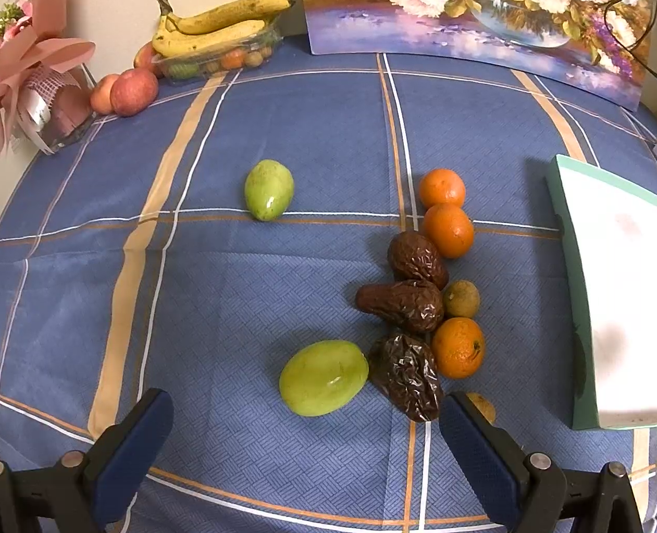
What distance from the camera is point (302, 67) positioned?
35.8 cm

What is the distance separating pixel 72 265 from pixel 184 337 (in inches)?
6.74

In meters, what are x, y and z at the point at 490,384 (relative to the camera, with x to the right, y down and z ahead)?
(0.104, 0.072, 0.174)

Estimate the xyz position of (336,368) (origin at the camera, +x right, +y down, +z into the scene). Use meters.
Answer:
(0.004, 0.052, 0.157)

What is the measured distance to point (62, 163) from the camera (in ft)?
1.148

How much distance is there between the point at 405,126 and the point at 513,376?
236 mm

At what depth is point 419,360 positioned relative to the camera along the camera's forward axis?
15.8 centimetres

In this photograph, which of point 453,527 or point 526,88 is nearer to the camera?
point 453,527

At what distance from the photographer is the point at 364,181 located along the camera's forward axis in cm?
25.5

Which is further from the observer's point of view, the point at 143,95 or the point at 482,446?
the point at 143,95

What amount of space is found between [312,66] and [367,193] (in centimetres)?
23.4

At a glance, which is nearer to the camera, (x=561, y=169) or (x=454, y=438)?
(x=454, y=438)

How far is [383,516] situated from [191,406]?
14.0 centimetres

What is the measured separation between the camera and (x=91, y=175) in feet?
1.027

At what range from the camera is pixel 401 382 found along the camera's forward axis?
6.25 inches

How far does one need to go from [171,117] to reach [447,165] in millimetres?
325

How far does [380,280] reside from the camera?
0.701 ft

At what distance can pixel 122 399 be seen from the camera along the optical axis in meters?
0.184

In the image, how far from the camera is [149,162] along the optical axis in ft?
0.986

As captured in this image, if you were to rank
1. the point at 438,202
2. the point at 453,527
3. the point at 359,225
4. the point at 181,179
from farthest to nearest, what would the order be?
the point at 181,179 → the point at 359,225 → the point at 438,202 → the point at 453,527

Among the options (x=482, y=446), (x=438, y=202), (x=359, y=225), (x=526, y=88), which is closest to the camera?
(x=482, y=446)

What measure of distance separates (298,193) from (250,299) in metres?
0.096

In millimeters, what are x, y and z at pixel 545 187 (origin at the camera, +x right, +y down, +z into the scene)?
(202, -78, 242)
